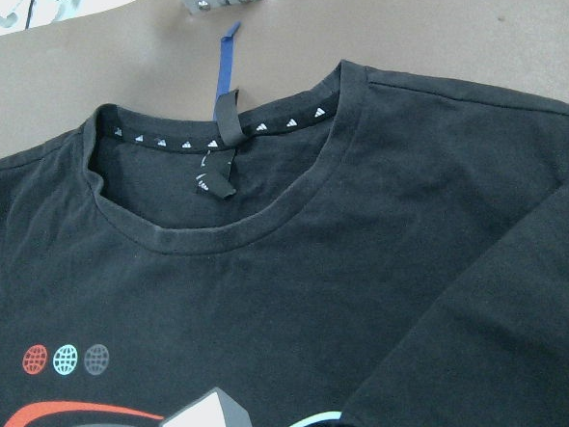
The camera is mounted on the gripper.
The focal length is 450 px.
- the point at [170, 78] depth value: 0.337 m.
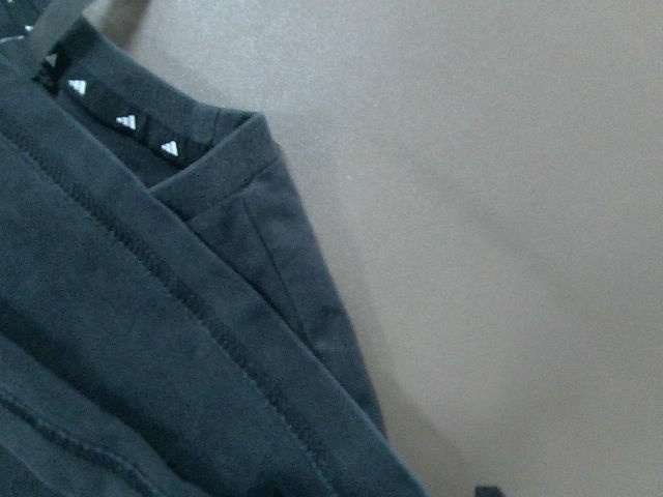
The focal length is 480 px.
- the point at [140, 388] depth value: 0.154 m.
